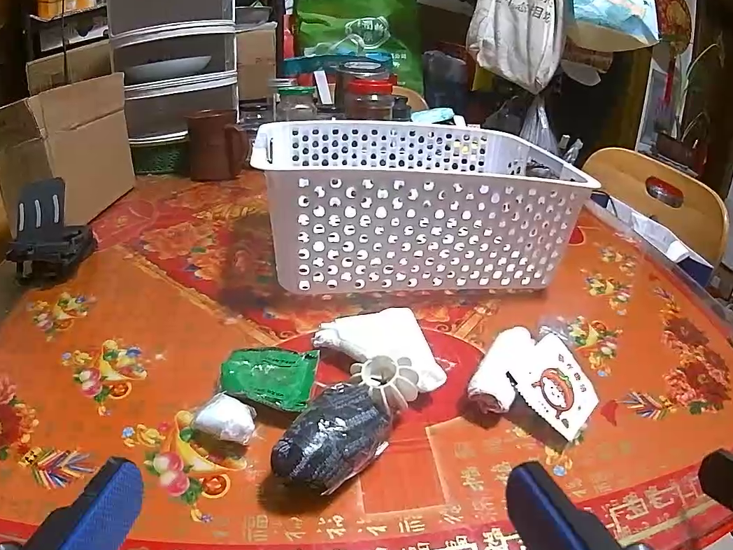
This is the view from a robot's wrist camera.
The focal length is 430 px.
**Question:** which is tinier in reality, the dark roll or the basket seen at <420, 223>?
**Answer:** dark roll

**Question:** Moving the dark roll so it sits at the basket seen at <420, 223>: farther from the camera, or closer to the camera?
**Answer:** farther

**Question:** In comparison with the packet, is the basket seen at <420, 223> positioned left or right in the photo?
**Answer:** right

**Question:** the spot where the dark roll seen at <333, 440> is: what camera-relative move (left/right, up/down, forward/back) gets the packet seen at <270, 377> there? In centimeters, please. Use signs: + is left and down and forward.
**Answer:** (-4.0, 2.4, -7.2)

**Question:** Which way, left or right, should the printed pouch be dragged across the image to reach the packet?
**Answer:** left

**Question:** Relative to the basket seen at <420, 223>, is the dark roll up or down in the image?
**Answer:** down

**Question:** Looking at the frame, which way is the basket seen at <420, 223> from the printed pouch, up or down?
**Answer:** up

